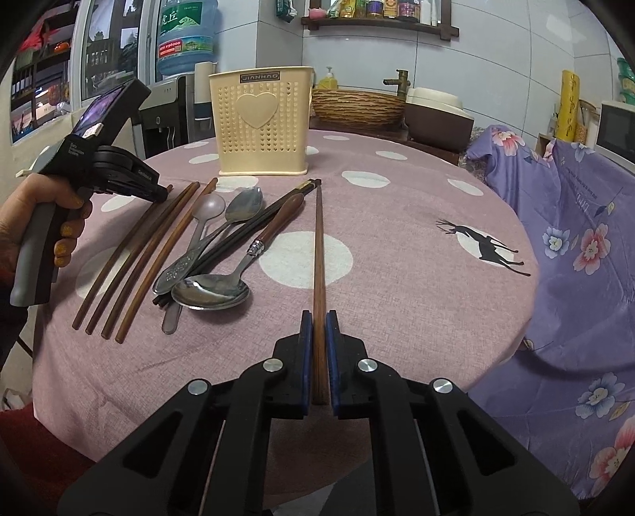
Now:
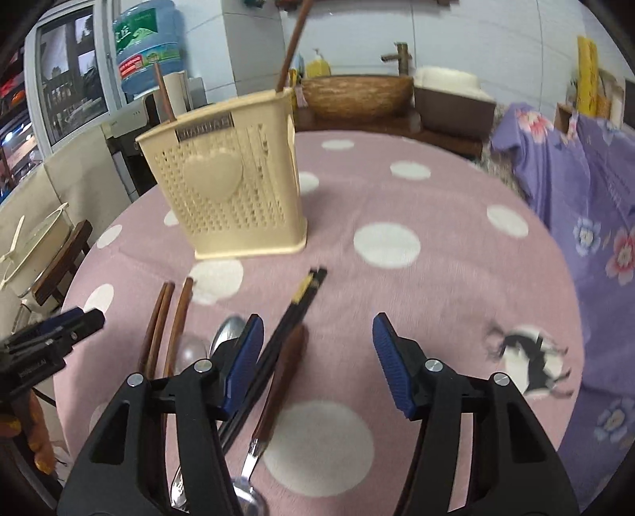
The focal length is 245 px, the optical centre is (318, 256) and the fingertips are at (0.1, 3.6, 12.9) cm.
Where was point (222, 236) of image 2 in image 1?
[246, 157]
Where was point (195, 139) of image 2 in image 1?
[251, 83]
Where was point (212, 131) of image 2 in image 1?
[264, 80]
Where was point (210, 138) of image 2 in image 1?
[261, 84]
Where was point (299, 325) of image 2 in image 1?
[299, 195]
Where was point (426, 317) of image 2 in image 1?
[391, 207]
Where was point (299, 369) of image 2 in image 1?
[296, 216]
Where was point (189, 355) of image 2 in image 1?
[212, 204]
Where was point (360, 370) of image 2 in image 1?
[342, 221]
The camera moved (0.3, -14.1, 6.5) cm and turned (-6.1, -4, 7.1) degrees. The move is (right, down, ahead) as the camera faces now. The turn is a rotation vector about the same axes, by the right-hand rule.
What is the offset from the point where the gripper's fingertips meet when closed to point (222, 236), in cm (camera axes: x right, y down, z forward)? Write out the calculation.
In image 1: (246, 157)
Lens distortion: too large to triangulate
Estimated depth ≈ 24.1 cm
Right of the camera ≈ -10.0 cm
Down from the camera ≈ -2.1 cm
Offset = (right, down, depth) - fingertips = (-10.0, -2.1, 24.1) - (0.1, 3.6, 12.9) = (-10.1, -5.7, 11.2) cm
Between the fingers? no
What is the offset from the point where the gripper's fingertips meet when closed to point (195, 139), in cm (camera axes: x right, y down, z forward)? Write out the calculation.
In image 1: (251, 83)
Lens distortion: too large to triangulate
Estimated depth ≈ 16.3 cm
Right of the camera ≈ -9.9 cm
Down from the camera ≈ -9.4 cm
Offset = (right, down, depth) - fingertips = (-9.9, -9.4, 16.3) - (0.1, 3.6, 12.9) = (-10.0, -13.0, 3.4) cm
Between the fingers? no
